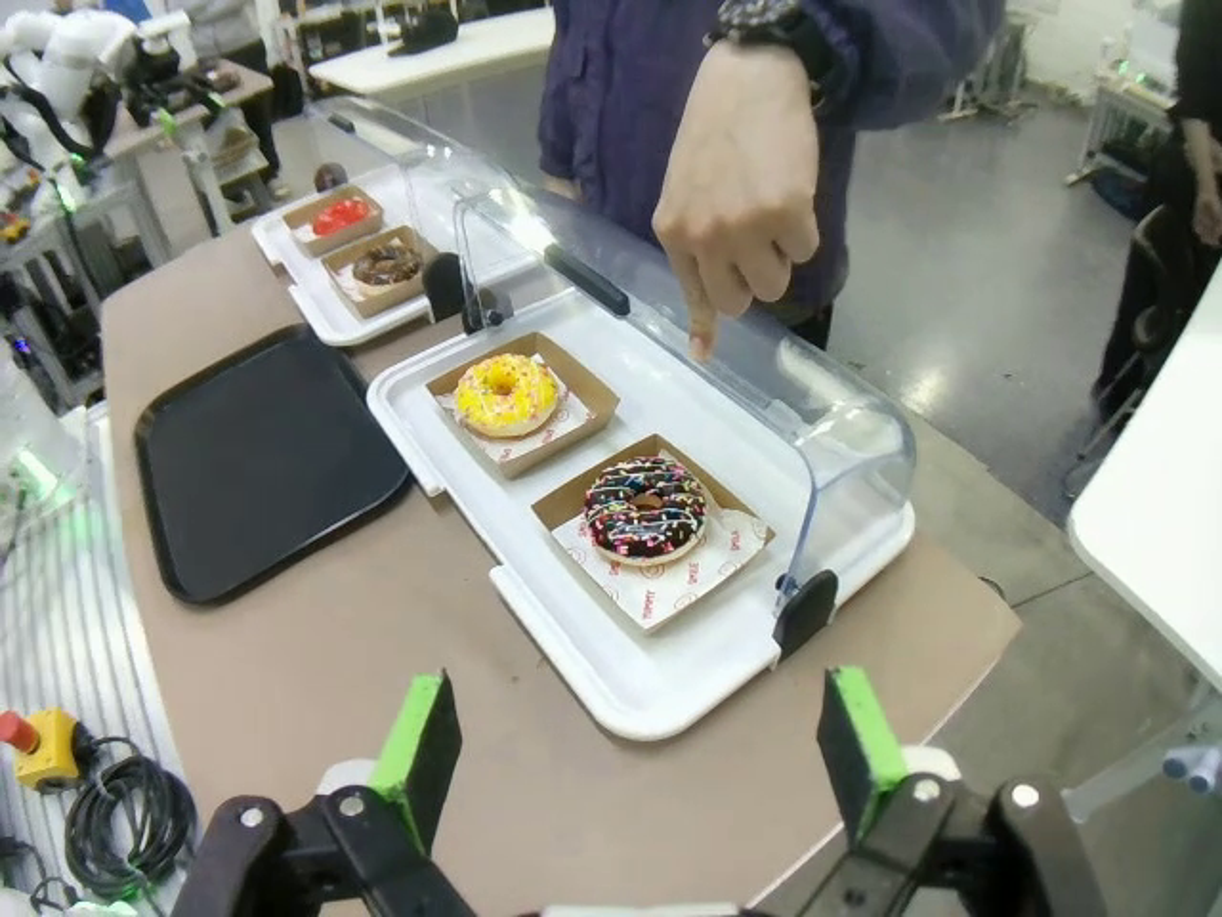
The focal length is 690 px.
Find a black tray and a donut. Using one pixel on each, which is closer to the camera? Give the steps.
Black tray: at (264, 457), depth ≈ 63.1 cm
Donut: at (646, 507), depth ≈ 52.3 cm
Depths: 52.3 < 63.1
Closer: donut
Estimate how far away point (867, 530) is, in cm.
46.1
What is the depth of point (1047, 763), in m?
1.19
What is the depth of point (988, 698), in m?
1.31
